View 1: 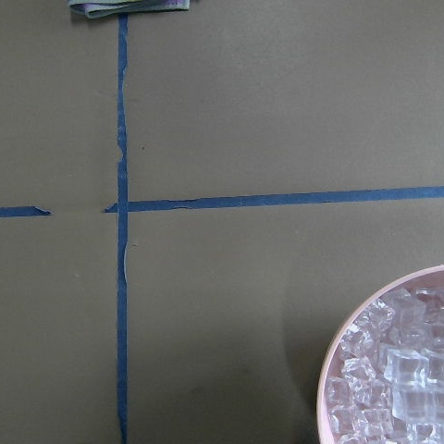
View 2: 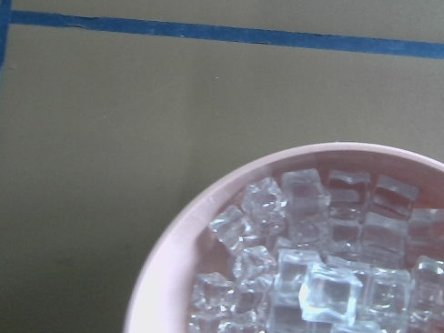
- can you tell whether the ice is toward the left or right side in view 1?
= right
